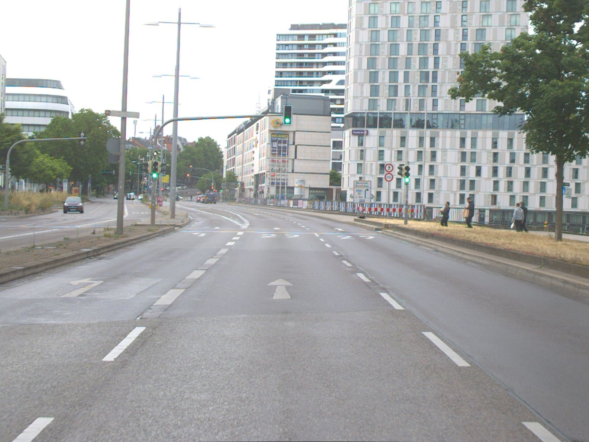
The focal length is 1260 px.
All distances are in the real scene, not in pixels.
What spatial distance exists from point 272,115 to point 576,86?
76.4ft

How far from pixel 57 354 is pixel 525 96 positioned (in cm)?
3319

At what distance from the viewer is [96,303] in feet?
59.3

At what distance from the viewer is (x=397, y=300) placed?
64.1ft

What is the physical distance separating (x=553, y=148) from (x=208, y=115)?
22.9 m

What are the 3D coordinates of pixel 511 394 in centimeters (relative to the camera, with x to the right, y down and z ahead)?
(174, 139, 1016)

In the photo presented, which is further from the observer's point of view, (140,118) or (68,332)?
(140,118)

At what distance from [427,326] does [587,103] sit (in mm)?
27686

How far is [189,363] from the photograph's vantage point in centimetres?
1191

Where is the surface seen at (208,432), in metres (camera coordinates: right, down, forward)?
(-0.57, 1.41, 8.45)

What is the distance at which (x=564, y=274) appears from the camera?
24.1 meters

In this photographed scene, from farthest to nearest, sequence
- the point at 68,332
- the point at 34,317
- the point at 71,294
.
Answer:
1. the point at 71,294
2. the point at 34,317
3. the point at 68,332

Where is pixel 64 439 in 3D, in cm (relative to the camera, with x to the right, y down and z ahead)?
(-146, 138, 802)

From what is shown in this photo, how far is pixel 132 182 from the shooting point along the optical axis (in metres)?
44.6

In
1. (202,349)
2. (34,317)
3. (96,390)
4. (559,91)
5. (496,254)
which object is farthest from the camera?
(559,91)

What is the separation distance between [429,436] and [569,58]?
117 ft

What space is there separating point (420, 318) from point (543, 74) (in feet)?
89.0

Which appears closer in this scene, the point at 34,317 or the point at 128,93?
the point at 34,317

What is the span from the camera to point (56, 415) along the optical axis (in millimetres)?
8851

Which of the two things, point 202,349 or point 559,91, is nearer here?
point 202,349

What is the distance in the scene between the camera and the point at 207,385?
10650mm

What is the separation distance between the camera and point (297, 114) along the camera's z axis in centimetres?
6137

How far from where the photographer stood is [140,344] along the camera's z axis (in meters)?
13.2
